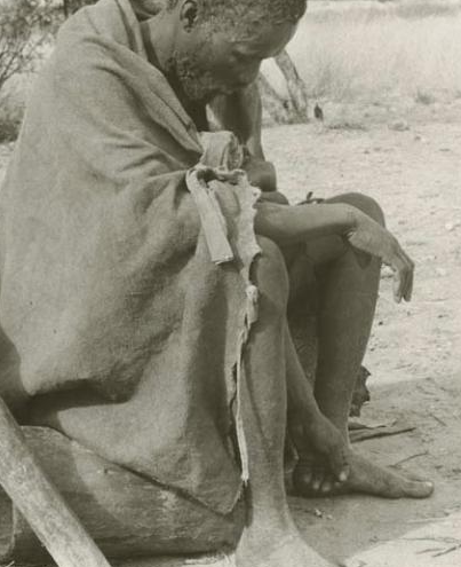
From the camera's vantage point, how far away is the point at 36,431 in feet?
9.81

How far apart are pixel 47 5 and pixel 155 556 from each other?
7.23 meters

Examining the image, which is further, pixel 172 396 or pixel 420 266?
pixel 420 266

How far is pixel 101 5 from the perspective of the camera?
3.14m

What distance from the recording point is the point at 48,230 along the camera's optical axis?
3020 mm

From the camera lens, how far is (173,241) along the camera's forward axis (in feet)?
9.04

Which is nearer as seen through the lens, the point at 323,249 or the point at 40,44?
the point at 323,249

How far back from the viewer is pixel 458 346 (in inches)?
191

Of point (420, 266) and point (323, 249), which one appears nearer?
point (323, 249)

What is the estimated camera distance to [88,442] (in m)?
2.97

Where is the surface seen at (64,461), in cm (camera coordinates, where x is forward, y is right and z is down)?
(295, -43, 46)

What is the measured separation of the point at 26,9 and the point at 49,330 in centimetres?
703

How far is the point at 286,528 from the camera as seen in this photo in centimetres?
296

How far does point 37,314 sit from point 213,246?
0.59 meters

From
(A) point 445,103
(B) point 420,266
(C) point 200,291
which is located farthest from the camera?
(A) point 445,103

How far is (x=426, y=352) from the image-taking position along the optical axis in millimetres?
4785

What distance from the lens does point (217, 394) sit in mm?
2891

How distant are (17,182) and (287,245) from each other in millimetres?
765

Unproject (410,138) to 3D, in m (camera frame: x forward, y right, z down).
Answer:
(8.49, 1.35, -1.09)

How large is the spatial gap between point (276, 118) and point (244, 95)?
620 centimetres

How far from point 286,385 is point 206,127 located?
0.86m

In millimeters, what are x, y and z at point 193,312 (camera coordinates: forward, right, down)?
(2782, -90, 70)

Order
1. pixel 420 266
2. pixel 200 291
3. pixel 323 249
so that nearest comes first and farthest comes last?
pixel 200 291
pixel 323 249
pixel 420 266
